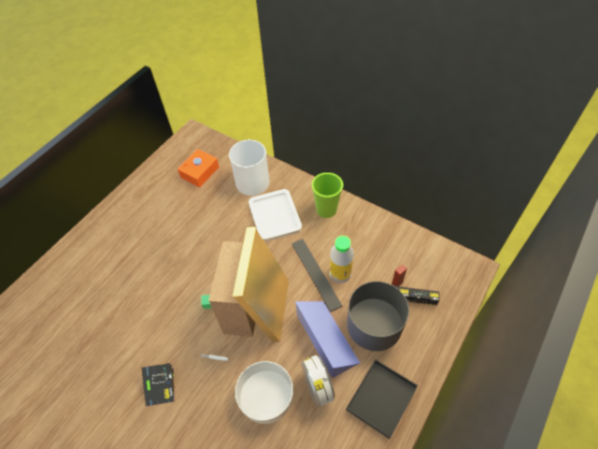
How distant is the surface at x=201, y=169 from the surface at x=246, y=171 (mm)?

147 mm.

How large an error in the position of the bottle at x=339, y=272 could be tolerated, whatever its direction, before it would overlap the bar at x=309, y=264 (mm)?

11 mm.

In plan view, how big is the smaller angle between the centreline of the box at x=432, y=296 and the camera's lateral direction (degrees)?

9°.

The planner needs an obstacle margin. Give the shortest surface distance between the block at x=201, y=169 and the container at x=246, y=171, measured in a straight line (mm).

62 mm.

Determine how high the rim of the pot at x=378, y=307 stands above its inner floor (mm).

75 mm.

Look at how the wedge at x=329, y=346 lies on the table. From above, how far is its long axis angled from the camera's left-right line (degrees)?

62°.

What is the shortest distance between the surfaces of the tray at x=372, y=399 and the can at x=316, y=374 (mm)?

27 mm.

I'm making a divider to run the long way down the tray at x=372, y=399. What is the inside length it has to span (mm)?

104 mm.

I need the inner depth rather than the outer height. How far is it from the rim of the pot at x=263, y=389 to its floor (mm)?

43 mm.

